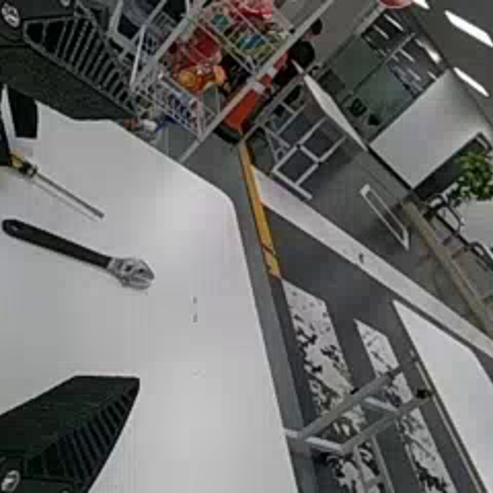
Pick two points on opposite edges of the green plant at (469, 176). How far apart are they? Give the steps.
True size ≈ 75.9 cm
Edge pixels: (465, 154), (474, 201)
Apparent size = √((474 − 465)² + (201 − 154)²) = 48 px
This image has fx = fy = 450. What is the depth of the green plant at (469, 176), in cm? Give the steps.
Distance from the camera = focal length × true size ÷ apparent size = 450 × 75.9 ÷ 48 = 711.6 cm
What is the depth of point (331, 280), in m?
3.280
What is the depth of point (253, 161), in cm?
381.5
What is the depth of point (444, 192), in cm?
725.0
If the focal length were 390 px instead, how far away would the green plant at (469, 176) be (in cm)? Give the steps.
Distance from the camera = focal length × true size ÷ apparent size = 390 × 75.9 ÷ 48 = 616.7 cm
